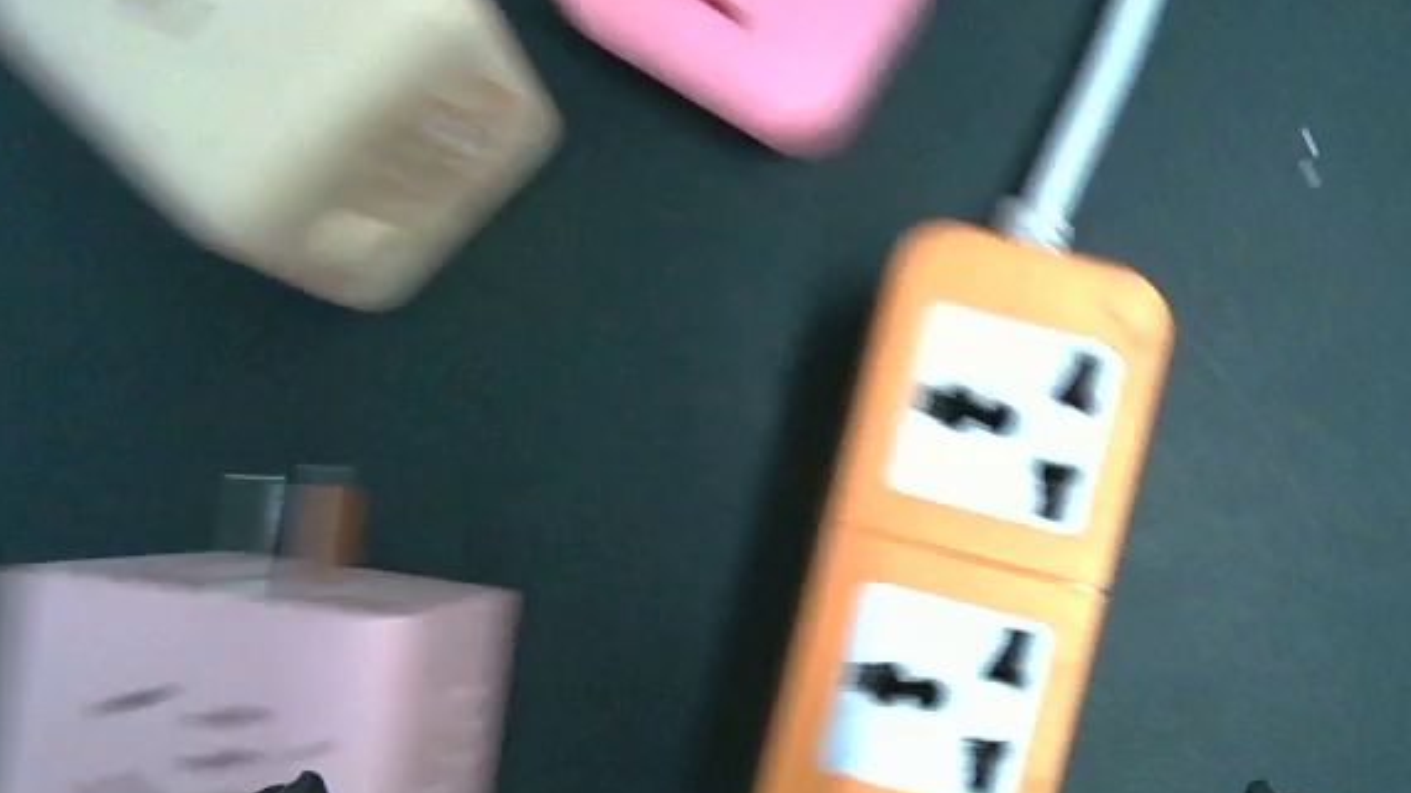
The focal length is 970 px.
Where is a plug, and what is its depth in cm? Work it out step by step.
Pixel: (774, 16)
Edge pixels: (584, 33), (915, 33)
Size in the image = 915 - 584 = 331 px
Real size ≈ 6.7 cm
Depth = focal length * real size / size in the image = 970 * 6.7 / 331 = 19.6 cm
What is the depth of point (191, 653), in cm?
13.9
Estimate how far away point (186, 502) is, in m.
0.20
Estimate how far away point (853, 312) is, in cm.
19.9
